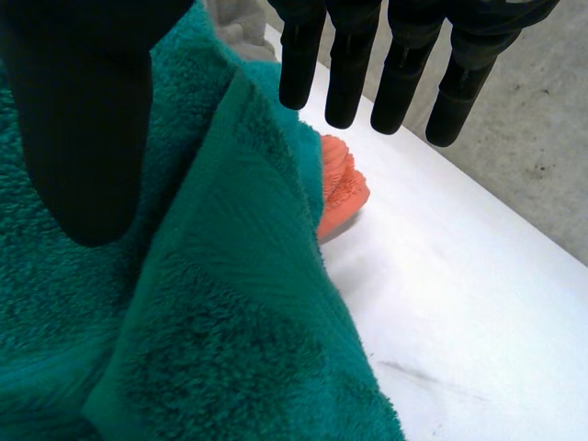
which nearer the surface at [436, 320] vs the surface at [375, 365]: the surface at [375, 365]
camera depth of the surface at [367, 341]: 22 centimeters
the surface at [508, 128] z distance from camera: 59 centimeters
the surface at [477, 361]/the surface at [483, 218] closer to camera: the surface at [477, 361]
range to the surface at [425, 169]: 53 centimeters
